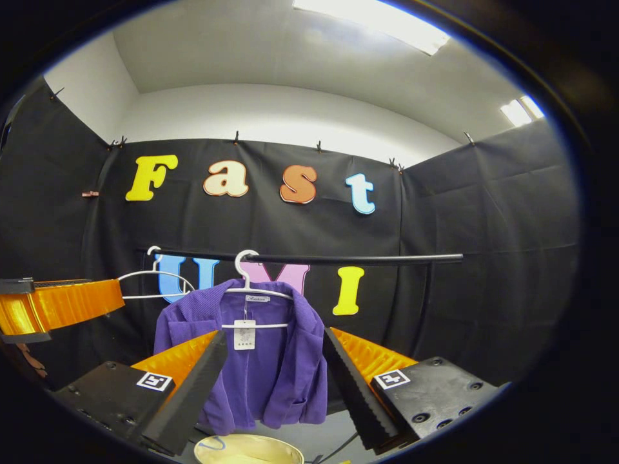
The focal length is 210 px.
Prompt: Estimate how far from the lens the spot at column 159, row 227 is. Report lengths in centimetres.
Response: 80.4

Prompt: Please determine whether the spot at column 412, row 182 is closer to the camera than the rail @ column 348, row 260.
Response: No

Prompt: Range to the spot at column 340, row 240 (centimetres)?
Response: 110.7

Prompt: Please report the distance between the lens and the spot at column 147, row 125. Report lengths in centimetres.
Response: 118.9

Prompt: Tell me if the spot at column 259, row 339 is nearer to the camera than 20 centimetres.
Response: No

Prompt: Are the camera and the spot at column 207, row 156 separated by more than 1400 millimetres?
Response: No

